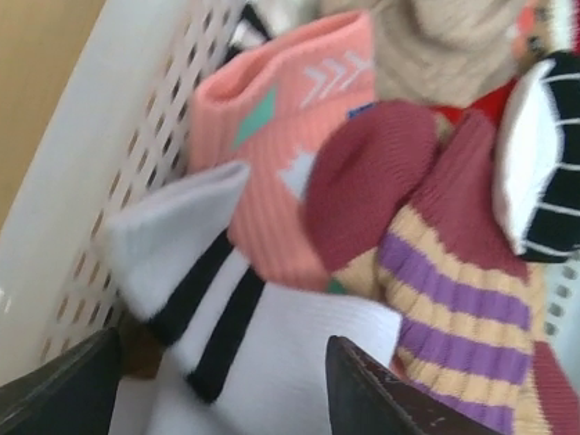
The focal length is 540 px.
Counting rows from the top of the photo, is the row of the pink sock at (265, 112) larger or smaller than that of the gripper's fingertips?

smaller

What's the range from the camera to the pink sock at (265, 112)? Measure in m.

0.171 m

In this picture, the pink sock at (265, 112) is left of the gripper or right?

right

